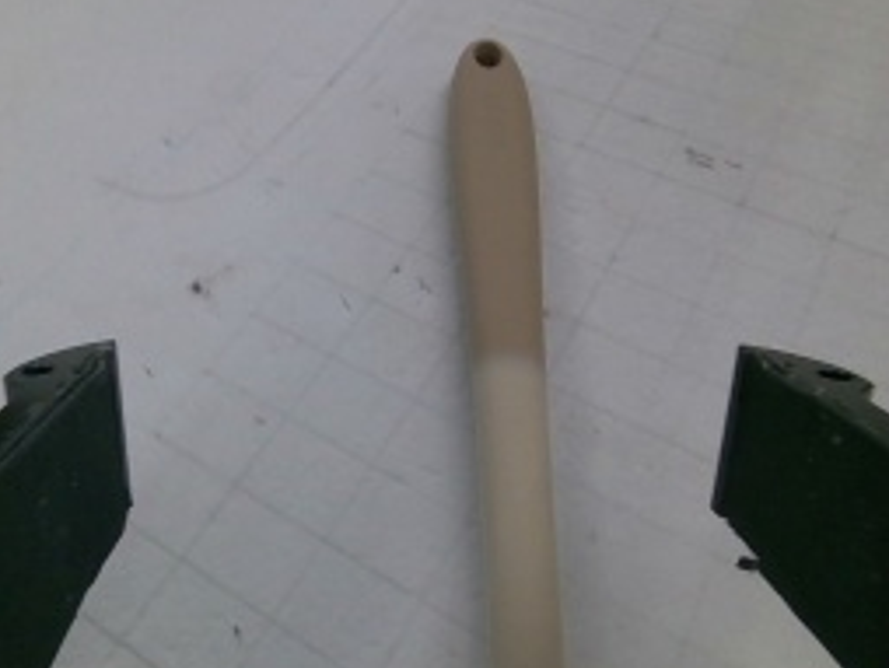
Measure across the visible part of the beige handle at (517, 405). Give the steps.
Physical size ~ 1.5 cm
Endpoints: (478, 408), (545, 403)
Size in pixels = sqrt((545 - 478)**2 + (408 - 403)**2) = 67 px
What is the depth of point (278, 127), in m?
0.23
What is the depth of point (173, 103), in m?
0.24
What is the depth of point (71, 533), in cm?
8.4
